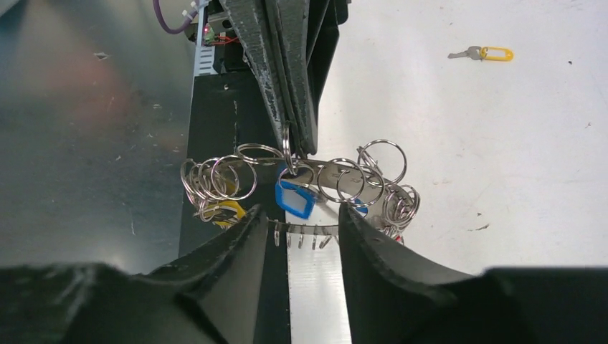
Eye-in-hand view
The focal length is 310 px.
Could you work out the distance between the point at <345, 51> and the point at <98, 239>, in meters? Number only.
0.416
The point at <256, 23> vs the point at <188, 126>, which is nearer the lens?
point at <256, 23>
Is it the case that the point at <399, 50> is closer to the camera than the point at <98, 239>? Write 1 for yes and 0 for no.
0
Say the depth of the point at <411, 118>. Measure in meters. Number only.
0.413
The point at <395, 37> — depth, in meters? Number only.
0.465
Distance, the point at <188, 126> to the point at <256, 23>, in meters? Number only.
0.339
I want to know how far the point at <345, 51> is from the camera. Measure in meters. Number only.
0.459
